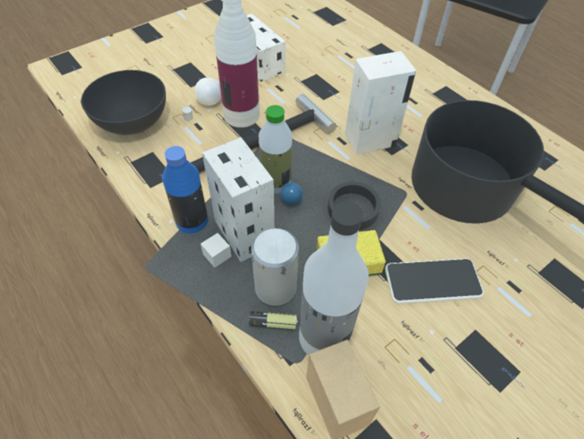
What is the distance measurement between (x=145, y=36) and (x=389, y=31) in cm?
61.4

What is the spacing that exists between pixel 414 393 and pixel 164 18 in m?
1.066

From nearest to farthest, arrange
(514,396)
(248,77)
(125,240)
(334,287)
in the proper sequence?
(334,287)
(514,396)
(248,77)
(125,240)

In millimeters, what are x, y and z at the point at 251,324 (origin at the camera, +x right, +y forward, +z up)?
(-60, 696, -156)

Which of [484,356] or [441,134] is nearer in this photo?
[484,356]

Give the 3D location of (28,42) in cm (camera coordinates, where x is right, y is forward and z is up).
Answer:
(-130.9, 232.8, 87.6)

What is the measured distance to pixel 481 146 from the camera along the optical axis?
3.036 feet

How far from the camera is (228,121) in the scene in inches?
38.20

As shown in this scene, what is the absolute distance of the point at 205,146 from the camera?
934mm

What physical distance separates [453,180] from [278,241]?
32.0 cm

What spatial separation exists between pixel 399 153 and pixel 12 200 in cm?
148.1

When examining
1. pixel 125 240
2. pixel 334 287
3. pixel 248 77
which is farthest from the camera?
pixel 125 240

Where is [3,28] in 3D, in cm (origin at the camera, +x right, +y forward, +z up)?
(-147.7, 239.9, 97.6)

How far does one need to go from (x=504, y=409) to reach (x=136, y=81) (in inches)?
35.17

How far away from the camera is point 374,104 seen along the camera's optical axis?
83.5 cm

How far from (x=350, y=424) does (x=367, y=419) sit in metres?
0.030

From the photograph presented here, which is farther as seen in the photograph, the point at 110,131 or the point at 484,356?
the point at 110,131

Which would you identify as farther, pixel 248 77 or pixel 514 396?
pixel 248 77

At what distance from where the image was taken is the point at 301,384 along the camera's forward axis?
65.7cm

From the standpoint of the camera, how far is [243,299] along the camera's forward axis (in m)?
0.733

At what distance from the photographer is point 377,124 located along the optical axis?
2.880 ft

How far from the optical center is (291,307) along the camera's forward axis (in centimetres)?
72.6

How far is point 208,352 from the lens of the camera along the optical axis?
4.597 feet
